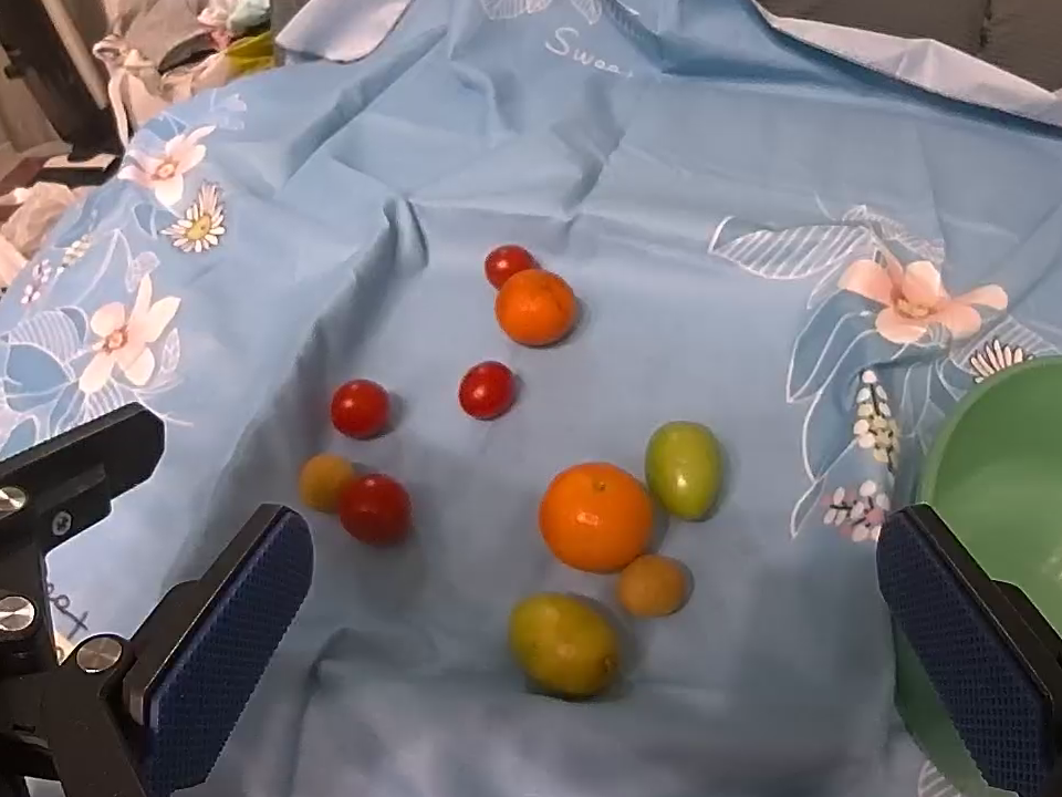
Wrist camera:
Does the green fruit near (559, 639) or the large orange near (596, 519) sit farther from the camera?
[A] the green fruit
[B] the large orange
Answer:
B
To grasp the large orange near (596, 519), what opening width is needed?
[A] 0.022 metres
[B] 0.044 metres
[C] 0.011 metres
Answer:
B
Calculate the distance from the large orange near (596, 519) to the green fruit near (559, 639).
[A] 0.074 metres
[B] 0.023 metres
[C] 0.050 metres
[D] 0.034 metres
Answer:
C
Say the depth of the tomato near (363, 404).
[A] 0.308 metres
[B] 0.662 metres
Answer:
A
